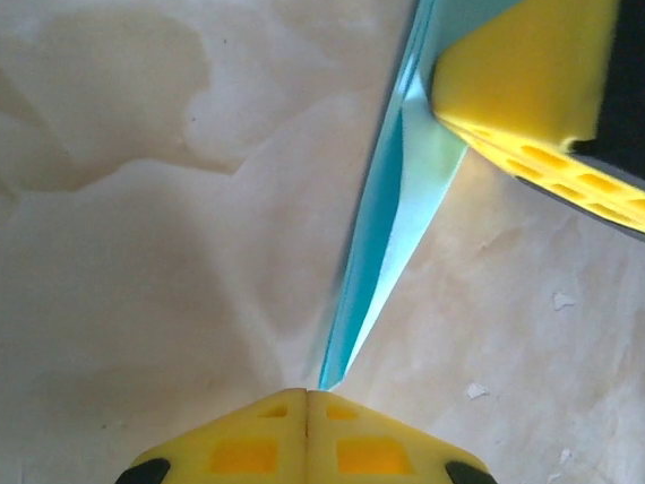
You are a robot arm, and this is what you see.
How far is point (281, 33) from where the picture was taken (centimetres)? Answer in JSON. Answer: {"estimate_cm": 8.4}
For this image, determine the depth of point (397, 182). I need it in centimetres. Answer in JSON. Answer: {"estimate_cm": 10.4}
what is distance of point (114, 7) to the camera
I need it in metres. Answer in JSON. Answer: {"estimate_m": 0.066}
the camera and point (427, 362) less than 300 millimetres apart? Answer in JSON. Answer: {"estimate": true}
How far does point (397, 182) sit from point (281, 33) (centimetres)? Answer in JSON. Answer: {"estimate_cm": 4.1}
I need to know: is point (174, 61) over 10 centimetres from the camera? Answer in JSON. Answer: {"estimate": false}
